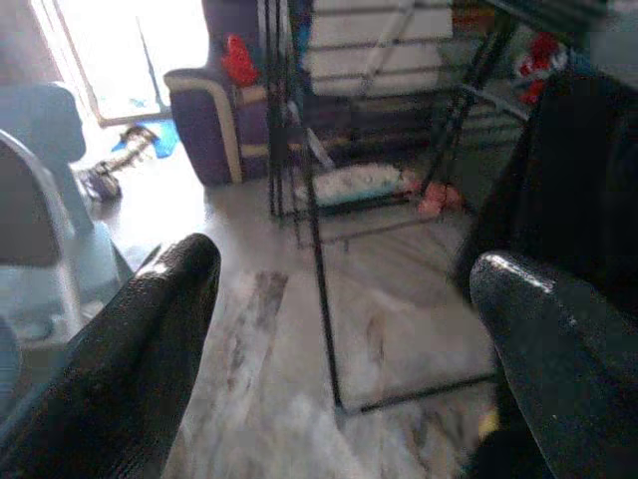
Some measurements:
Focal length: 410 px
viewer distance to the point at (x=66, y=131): 0.924 metres
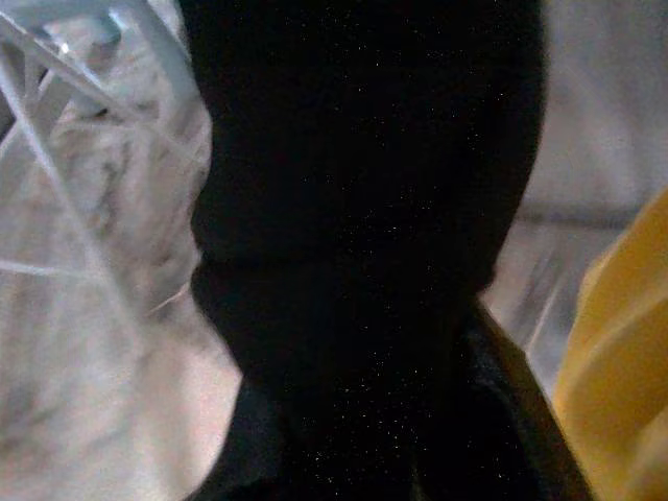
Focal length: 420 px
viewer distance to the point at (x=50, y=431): 0.786 metres
